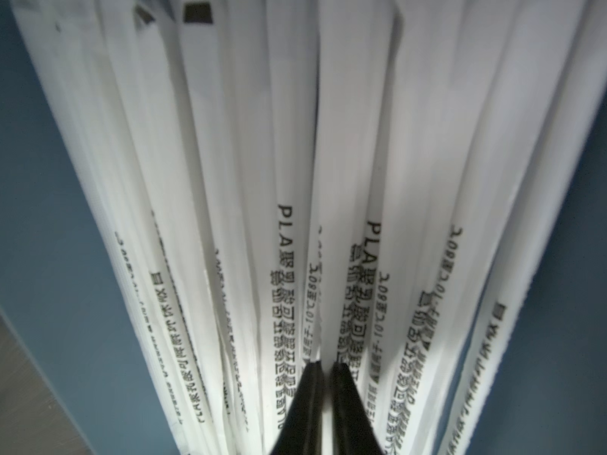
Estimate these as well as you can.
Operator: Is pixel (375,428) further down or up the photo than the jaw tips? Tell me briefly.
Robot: In the photo, pixel (375,428) appears further down.
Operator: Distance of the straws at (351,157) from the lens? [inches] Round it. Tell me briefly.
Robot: Roughly 3 inches.
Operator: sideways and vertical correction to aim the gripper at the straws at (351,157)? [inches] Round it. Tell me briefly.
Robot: Shift it 0 inches right and 3 inches up.
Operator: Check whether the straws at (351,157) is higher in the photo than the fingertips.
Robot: Yes.
